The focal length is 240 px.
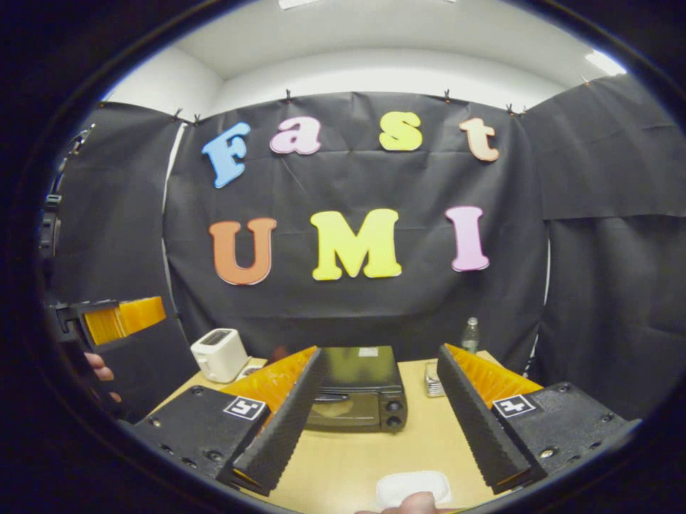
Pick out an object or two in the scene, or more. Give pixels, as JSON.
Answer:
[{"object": "small white dish", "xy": [413, 487]}]

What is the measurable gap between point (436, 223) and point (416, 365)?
25.27 inches

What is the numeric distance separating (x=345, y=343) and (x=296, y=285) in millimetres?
338

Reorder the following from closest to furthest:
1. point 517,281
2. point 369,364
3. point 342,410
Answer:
point 342,410 < point 369,364 < point 517,281

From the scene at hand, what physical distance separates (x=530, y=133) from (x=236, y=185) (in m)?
1.501

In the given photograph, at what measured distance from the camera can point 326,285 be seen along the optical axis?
0.895 meters

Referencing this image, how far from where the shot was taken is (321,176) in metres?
0.886

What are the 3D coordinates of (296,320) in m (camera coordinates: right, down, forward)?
(-0.196, 0.292, 0.900)

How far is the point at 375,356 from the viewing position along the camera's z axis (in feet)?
1.728

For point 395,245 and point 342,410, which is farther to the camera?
point 395,245

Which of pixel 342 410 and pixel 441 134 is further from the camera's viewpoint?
pixel 441 134

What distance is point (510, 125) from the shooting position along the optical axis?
0.792 metres

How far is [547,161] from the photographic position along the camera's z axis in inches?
26.22

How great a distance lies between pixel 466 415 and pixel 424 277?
838 mm

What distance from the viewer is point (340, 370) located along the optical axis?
1.541ft

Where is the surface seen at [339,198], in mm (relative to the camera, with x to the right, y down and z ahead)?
(-17, -265, 886)

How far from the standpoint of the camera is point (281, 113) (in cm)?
88.3

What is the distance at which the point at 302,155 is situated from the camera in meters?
0.887
